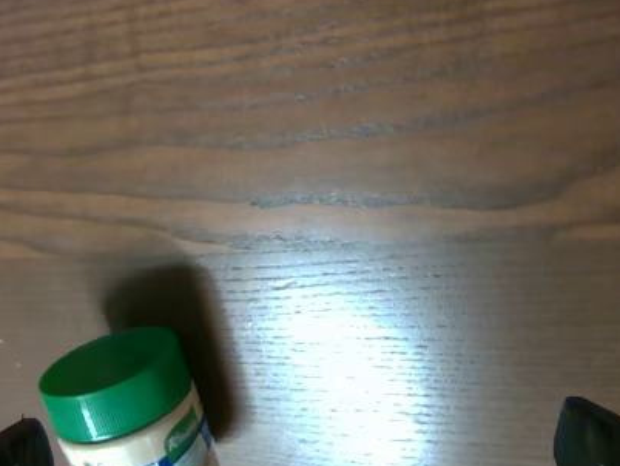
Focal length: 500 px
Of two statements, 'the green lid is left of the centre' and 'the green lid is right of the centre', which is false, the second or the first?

the second

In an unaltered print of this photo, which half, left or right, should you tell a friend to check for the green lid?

left

